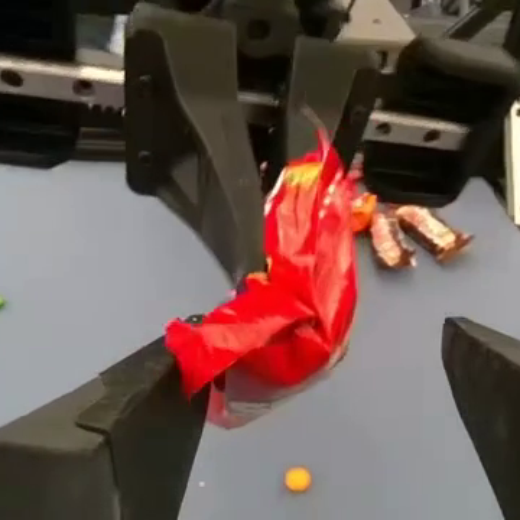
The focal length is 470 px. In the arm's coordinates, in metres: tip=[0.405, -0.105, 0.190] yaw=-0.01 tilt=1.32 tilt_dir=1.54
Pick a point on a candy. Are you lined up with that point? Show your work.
Candy: pixel (283, 295)
Where the gripper would land if lowered straight down: (330, 346)
Gap right in the image ~ -0.012 m
Gap up in the image ~ -0.008 m, ignoring height (the point only appears above the landing spot because of the viewpoint)
Image right, in the arm's axes = (cos(yaw), sin(yaw)) = (cos(-0.01), sin(-0.01)) = (1.000, -0.010)
Image up, in the arm's axes = (-sin(yaw), cos(yaw)) = (0.010, 1.000)
Move = gap right * image right + gap up * image up = -0.012 * (1.000, -0.010) + (-0.008) * (0.010, 1.000) = (-0.012, -0.008) m
New position = tip + move = (0.405, -0.105) + (-0.012, -0.008) = (0.393, -0.113) m
Distance to move = sqrt((-0.012)**2 + (-0.008)**2) = 0.014 m
Lined up (within 0.02 m)? 0.014 < 0.02, so yes
